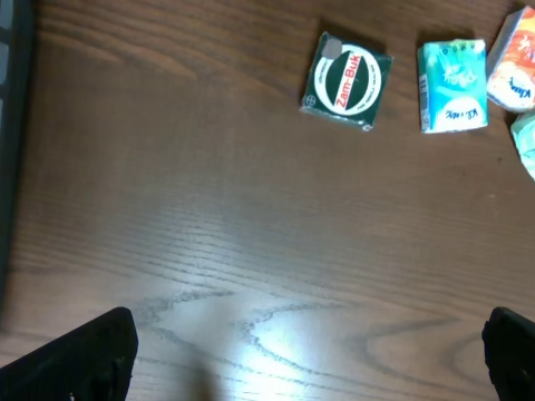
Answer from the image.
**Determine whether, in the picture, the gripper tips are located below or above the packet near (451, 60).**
Below

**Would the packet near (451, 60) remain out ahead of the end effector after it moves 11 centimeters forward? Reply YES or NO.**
YES

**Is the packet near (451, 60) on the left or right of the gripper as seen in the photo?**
Right

